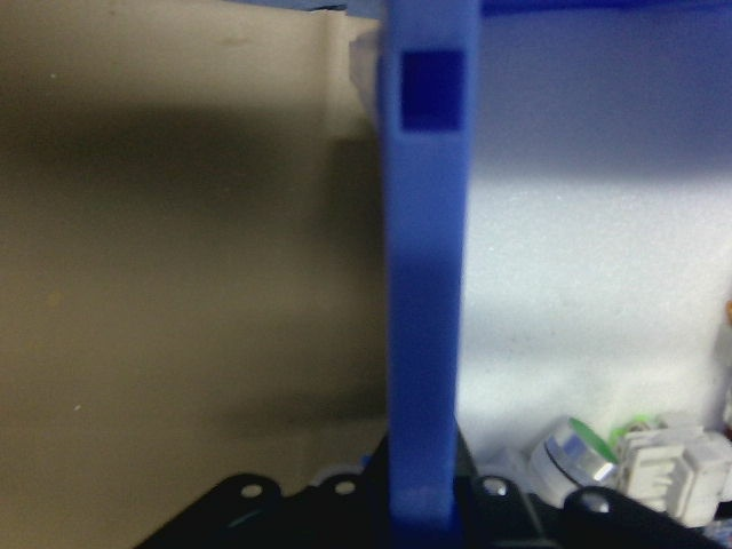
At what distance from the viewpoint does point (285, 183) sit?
0.294 m

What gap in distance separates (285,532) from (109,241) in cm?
23.4

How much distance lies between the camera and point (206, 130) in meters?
0.282

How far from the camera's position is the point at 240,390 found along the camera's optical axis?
1.044ft

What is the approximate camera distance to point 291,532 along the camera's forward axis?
103 mm

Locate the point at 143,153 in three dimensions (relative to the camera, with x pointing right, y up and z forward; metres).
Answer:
(-0.120, 0.064, 0.280)

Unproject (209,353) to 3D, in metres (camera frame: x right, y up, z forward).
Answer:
(-0.094, -0.046, 0.310)

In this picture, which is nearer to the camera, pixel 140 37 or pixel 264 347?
pixel 140 37

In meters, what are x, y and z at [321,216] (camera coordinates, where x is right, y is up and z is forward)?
(-0.028, 0.033, 0.301)

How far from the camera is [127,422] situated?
1.028 ft

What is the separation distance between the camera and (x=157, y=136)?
27.9 centimetres

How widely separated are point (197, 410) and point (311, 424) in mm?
69

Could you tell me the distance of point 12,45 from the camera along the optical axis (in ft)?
0.859

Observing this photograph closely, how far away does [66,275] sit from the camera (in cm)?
28.9

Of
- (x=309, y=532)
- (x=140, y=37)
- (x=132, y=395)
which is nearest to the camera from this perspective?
(x=309, y=532)

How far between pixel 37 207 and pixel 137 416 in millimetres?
130

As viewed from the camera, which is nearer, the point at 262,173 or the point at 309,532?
the point at 309,532

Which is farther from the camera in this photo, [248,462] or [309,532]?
[248,462]

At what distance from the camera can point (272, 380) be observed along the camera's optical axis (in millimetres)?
320

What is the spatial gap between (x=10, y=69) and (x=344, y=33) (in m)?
0.168

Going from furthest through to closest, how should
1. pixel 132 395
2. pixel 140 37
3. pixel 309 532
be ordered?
1. pixel 132 395
2. pixel 140 37
3. pixel 309 532

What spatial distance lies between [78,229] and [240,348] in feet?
0.357

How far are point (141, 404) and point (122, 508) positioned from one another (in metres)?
0.072
